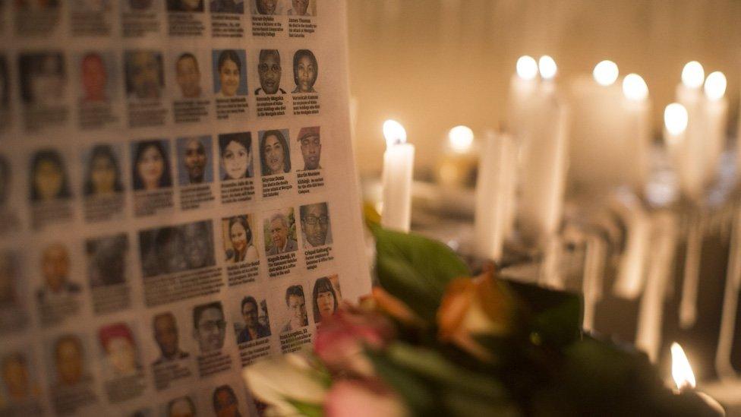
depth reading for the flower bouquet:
47.5 cm
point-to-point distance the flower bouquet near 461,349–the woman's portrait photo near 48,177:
24.1 cm
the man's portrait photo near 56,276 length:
3.2 cm
